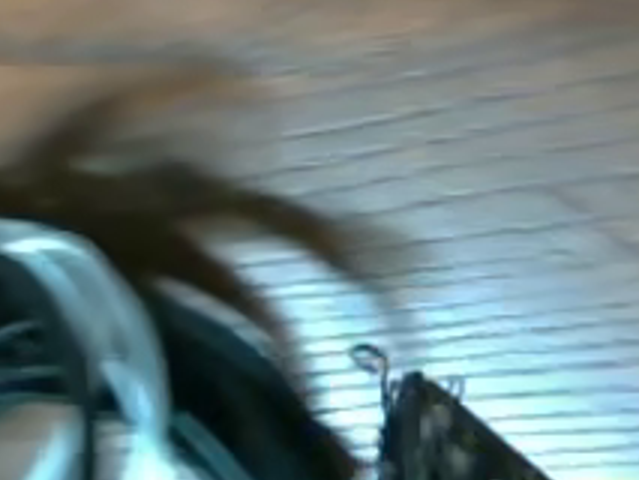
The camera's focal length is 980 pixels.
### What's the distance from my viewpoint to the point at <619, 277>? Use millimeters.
180 mm

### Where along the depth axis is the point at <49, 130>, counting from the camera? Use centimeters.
18.4 cm

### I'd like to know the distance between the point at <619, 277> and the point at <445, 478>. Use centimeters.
11.0 cm

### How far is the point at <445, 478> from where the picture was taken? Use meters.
0.079 m

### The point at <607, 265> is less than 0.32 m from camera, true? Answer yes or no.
yes

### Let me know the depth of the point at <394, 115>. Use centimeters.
17.7 cm

